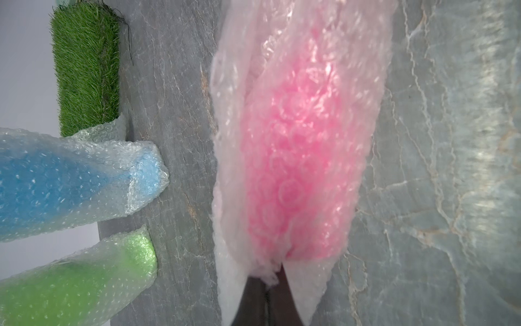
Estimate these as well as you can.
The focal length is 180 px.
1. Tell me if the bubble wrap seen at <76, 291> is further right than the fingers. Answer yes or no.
no
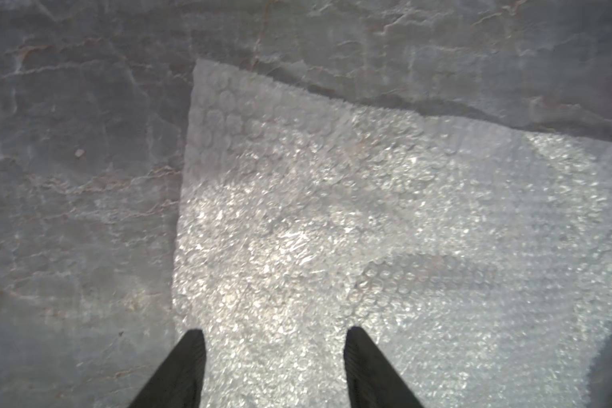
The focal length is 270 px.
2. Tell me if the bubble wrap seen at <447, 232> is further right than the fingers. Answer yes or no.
yes
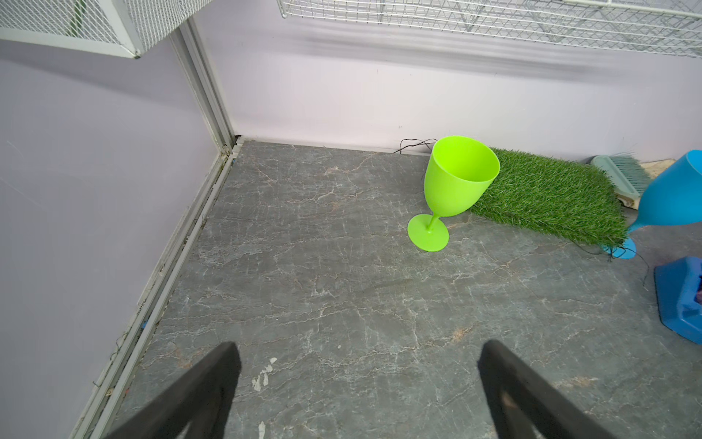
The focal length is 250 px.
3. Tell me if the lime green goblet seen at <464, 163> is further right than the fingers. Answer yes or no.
yes
